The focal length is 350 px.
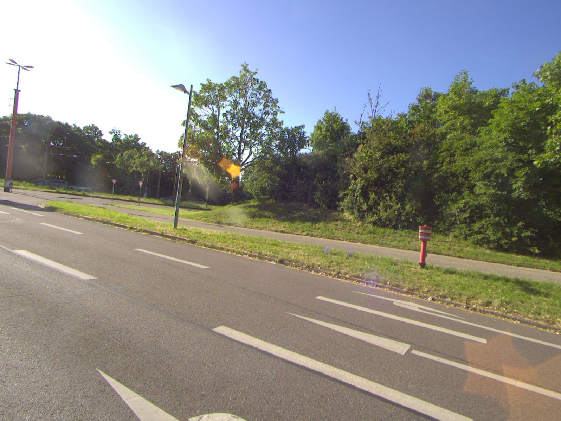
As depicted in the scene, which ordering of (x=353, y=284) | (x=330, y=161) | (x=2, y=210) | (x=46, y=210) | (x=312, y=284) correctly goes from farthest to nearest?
(x=330, y=161)
(x=46, y=210)
(x=2, y=210)
(x=353, y=284)
(x=312, y=284)

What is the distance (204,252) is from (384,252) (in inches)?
285

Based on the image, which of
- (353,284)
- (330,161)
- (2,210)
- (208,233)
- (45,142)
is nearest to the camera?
(353,284)

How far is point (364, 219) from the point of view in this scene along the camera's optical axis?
1983 centimetres

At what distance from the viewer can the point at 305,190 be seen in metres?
25.0

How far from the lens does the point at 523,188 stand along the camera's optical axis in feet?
48.6

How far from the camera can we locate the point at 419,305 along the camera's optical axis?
7491mm

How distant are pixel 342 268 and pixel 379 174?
1123 cm

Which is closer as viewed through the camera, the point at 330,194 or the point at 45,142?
the point at 330,194

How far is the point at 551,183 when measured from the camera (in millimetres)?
14603

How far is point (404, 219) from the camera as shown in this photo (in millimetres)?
18131

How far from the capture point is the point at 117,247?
10.1 metres

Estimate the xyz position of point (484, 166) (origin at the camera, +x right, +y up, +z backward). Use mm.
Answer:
(9428, 1971, -16157)

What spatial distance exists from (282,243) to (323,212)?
9.33 m

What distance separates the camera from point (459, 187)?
17409 mm

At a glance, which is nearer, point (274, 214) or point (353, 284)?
point (353, 284)

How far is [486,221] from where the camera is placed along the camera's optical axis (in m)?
15.4

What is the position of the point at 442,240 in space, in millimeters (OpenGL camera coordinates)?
(7744, -1382, -16629)

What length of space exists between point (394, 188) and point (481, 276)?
1033cm

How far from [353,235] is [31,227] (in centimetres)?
1381

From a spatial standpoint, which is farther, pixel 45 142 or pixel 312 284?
pixel 45 142

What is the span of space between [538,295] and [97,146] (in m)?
85.7

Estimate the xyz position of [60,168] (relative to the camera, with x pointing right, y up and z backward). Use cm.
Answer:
(-4506, 813, -7094)
